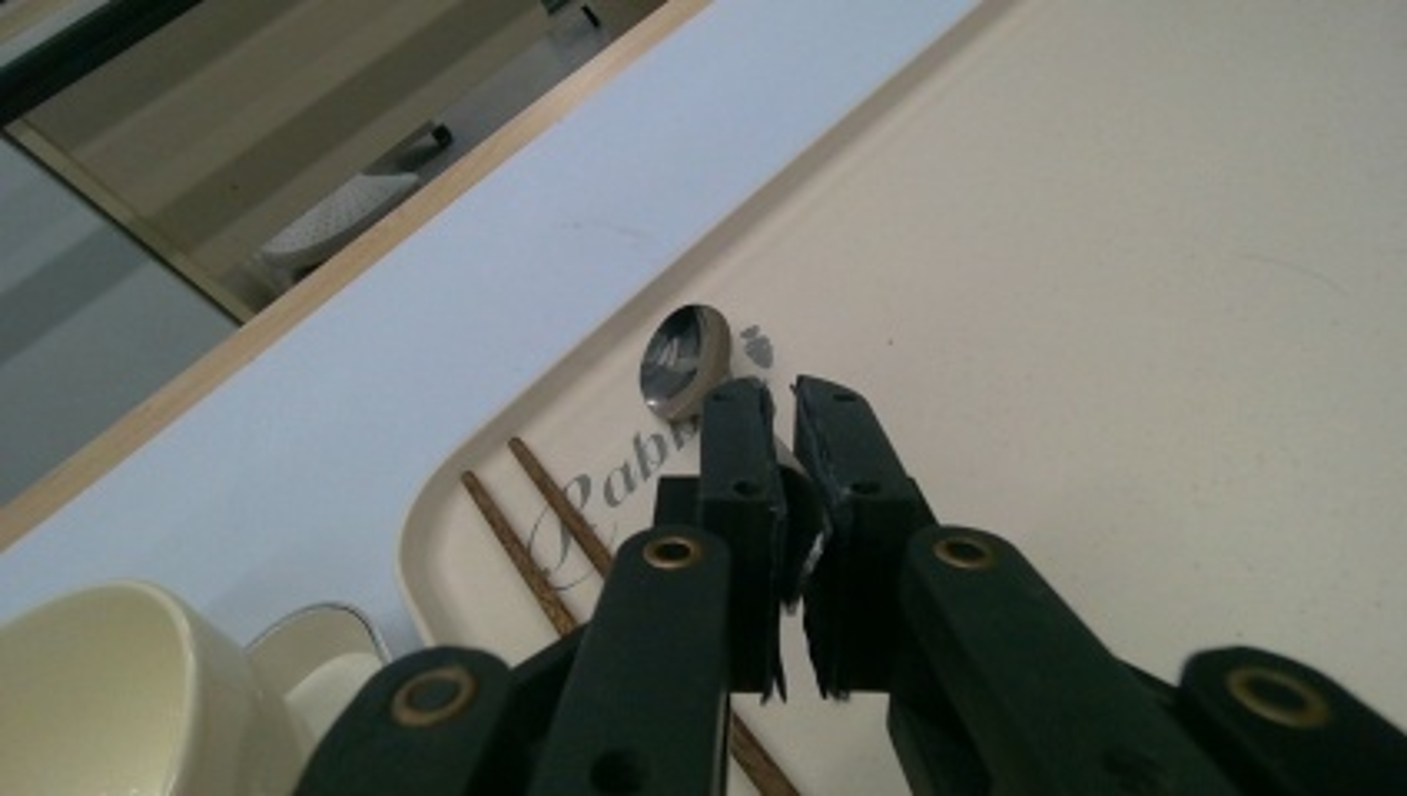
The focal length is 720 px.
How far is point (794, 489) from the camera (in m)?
0.088
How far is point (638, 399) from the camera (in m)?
0.229
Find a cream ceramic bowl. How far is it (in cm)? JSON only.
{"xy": [91, 688], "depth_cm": 17.4}
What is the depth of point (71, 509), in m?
0.320
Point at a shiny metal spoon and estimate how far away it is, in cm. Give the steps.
Position in the image: (688, 363)
Edges: (648, 405), (721, 315)
Size in pixels = √((721 - 648)² + (405 - 315)²) = 116 px
True size ≈ 3.5 cm
Distance from the camera = focal length · true size / size in pixels = 720 · 3.5 / 116 = 21.7 cm
